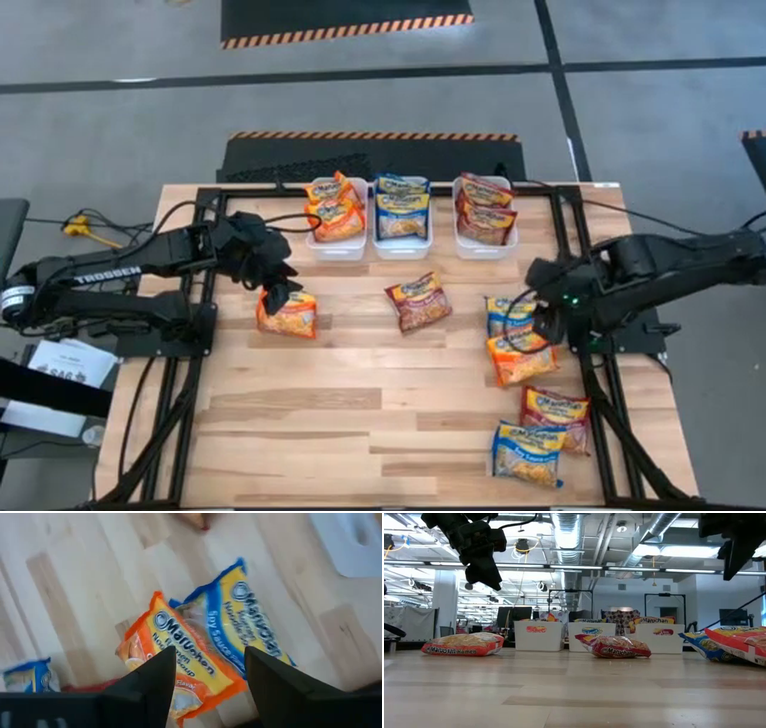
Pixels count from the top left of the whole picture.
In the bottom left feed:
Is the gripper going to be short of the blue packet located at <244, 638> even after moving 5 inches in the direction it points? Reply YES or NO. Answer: NO
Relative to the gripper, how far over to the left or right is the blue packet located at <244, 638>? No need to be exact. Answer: Right: 2 inches
